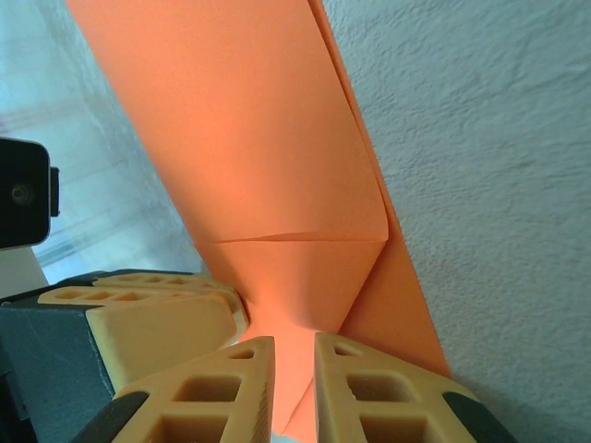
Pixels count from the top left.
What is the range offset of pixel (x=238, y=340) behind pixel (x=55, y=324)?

about 3.0 cm

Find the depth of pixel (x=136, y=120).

about 13.1 cm

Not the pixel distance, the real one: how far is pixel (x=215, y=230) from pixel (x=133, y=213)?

about 9.8 cm

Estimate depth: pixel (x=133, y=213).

about 19.8 cm

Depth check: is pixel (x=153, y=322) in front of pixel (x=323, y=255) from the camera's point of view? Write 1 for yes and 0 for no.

0

